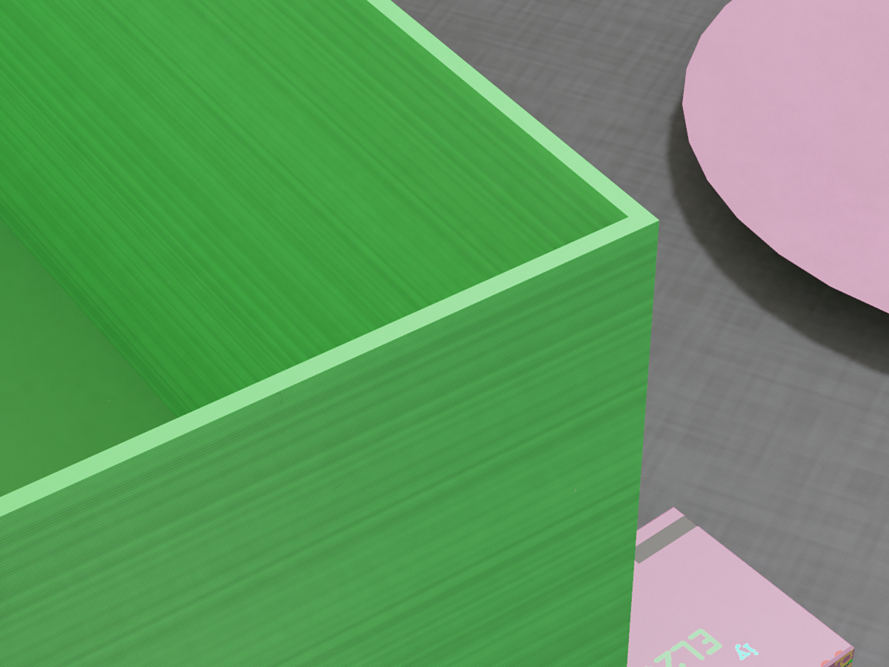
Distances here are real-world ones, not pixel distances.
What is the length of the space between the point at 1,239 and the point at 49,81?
0.103 m

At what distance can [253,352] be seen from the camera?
666mm

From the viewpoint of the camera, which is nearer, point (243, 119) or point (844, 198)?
point (243, 119)

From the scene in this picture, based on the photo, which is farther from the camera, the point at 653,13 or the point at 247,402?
the point at 653,13

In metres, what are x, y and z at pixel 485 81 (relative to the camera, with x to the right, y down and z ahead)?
(0.009, -0.053, 0.503)

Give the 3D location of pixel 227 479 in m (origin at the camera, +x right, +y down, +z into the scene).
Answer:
(-0.040, 0.027, 0.435)

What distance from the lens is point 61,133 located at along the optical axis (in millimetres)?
731

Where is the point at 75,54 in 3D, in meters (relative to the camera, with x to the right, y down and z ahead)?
(-0.108, -0.081, 0.694)

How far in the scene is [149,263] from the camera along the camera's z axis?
2.329 ft

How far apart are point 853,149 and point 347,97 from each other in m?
0.337

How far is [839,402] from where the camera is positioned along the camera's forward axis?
75.1 cm

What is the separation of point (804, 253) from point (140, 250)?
0.720 feet

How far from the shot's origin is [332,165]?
1.886 feet

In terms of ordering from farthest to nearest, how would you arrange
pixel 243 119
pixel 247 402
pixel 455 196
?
pixel 243 119, pixel 455 196, pixel 247 402

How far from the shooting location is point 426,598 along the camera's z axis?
0.492 m

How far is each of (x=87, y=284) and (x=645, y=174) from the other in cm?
20.5

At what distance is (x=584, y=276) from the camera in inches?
18.23

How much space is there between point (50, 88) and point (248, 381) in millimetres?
119

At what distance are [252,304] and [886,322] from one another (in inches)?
9.27

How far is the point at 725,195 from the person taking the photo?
800 millimetres

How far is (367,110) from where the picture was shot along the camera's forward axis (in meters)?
0.547

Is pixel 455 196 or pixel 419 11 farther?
pixel 419 11

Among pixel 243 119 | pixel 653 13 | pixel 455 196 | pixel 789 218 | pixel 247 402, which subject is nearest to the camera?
pixel 247 402
